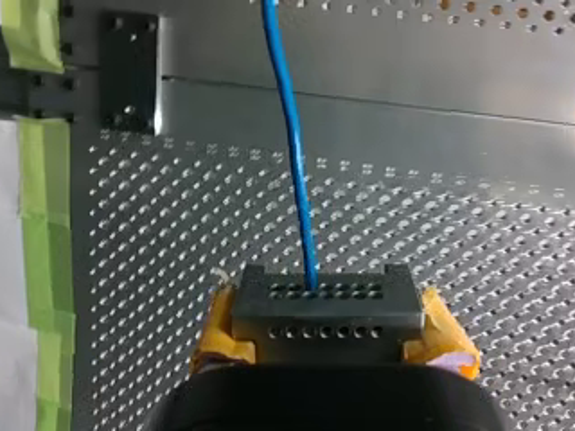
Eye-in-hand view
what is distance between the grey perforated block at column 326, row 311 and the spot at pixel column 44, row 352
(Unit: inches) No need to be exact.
~22 in

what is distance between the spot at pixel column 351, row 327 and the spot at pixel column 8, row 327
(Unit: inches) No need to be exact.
~22 in

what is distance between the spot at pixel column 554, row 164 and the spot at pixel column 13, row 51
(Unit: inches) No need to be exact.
~19 in

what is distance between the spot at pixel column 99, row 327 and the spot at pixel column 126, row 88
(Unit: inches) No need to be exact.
~10 in

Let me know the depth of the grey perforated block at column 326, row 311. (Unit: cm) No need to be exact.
~12 cm

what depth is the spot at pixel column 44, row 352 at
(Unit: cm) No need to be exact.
~58 cm

